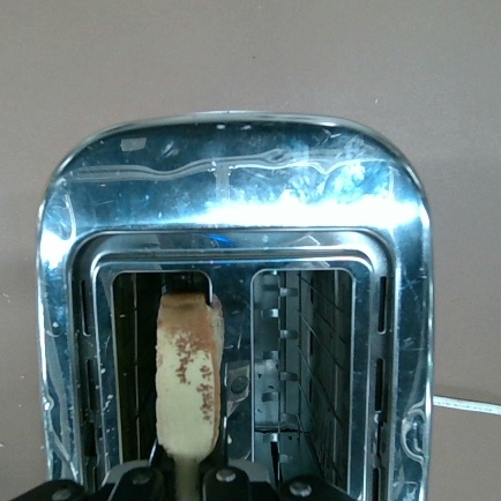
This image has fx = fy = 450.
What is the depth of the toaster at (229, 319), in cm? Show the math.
Physical size ≈ 14.8 cm
Edges: (39, 313), (432, 326)
Size in pixels = √((432 - 39)² + (326 - 313)²) = 393 px
Distance from the camera = focal length × physical size / size in pixels = 450 × 14.8 / 393 = 16.9 cm
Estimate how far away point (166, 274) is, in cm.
17.5
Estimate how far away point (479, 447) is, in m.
0.36
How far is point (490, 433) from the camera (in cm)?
35.4
